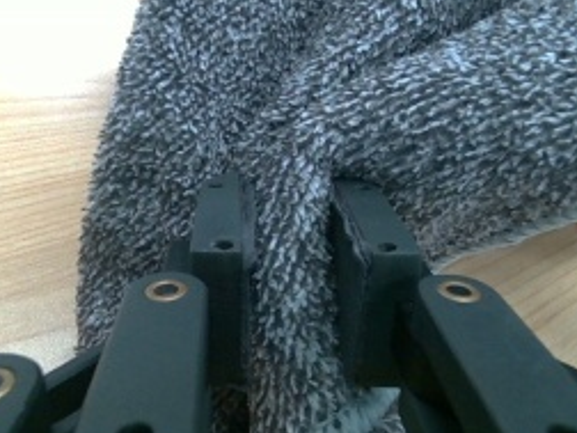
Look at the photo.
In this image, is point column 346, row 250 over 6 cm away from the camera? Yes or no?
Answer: yes
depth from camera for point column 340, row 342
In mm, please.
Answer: 94 mm
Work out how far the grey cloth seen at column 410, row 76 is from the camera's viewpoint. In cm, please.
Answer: 10.3 cm
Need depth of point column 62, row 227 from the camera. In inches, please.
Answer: 6.3 in
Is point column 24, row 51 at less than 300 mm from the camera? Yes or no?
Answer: yes
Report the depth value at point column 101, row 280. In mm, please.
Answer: 113 mm
